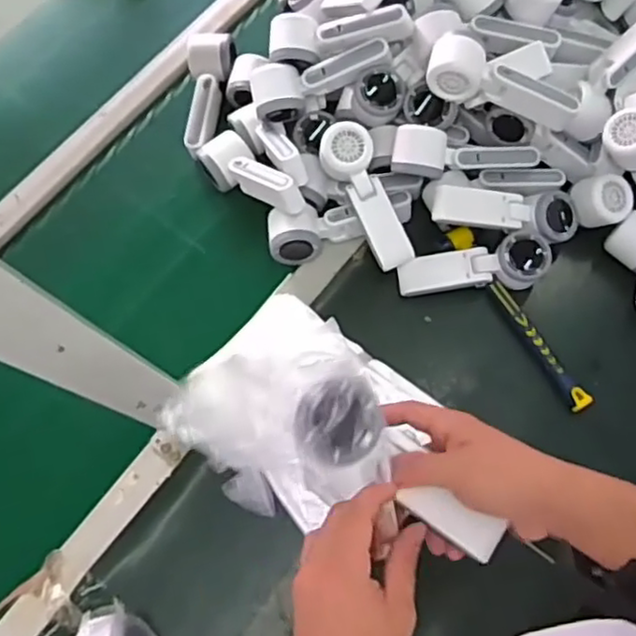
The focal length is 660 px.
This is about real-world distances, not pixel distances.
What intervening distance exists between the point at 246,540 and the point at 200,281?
290mm

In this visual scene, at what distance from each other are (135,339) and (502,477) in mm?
498

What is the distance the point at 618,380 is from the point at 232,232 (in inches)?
18.70

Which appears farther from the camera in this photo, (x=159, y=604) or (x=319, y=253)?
(x=319, y=253)

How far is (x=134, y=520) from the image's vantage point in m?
0.71

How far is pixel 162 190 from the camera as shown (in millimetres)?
835

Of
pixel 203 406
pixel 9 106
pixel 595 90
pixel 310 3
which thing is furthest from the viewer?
pixel 9 106

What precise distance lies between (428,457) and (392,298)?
1.048 feet

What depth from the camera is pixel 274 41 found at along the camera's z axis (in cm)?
74.3

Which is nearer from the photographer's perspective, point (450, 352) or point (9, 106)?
point (450, 352)

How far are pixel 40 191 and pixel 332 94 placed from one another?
1.251 ft

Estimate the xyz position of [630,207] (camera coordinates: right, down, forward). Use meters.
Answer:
(0.356, -0.127, 0.707)

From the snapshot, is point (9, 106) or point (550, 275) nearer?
point (550, 275)

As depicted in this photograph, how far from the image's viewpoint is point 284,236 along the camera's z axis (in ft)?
2.45

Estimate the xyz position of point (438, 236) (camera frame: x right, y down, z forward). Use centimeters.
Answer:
(14.2, -9.8, 75.4)

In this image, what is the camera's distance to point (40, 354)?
40.4 cm

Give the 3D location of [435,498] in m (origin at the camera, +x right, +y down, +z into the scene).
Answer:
(0.082, 0.121, 0.461)

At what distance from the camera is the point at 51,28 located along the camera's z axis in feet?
3.17

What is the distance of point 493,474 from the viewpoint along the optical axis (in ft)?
1.40

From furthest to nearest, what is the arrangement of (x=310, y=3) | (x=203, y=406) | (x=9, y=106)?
(x=9, y=106) → (x=310, y=3) → (x=203, y=406)

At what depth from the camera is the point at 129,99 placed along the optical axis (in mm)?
878

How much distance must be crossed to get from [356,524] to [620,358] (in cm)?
44.4

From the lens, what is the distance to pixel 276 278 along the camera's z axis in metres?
0.78
